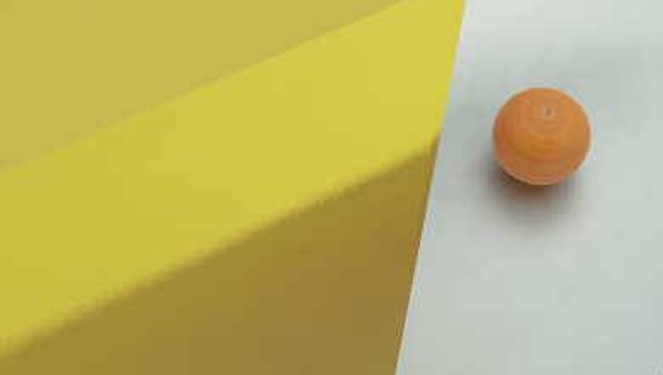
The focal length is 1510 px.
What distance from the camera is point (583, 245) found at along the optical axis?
116.0 centimetres

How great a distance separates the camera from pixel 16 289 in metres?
0.59

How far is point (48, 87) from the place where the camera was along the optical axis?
52.5 centimetres

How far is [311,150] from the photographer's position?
0.61 metres

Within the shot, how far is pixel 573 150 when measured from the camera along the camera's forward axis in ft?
3.71
